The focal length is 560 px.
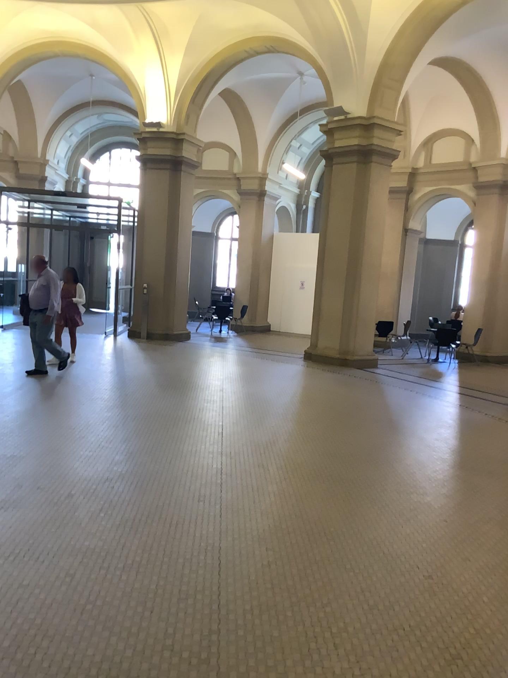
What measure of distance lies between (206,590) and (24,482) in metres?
1.88

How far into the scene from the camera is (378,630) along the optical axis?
103 inches

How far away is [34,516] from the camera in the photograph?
353 centimetres

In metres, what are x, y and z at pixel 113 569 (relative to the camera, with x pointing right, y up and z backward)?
(-0.74, -1.26, -2.97)

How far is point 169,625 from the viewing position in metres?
2.54

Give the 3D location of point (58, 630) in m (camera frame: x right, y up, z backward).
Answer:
(-0.85, -1.30, -2.45)

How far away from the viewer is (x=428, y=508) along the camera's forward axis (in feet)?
13.4

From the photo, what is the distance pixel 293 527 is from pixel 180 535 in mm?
733

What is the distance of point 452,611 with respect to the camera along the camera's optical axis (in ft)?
9.21

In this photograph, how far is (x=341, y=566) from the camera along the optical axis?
10.3 feet

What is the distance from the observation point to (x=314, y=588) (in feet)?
9.59

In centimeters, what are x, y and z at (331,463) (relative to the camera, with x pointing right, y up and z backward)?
(67, -114, -489)

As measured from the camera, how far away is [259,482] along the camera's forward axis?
14.3 feet

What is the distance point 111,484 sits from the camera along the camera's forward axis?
4.13 m
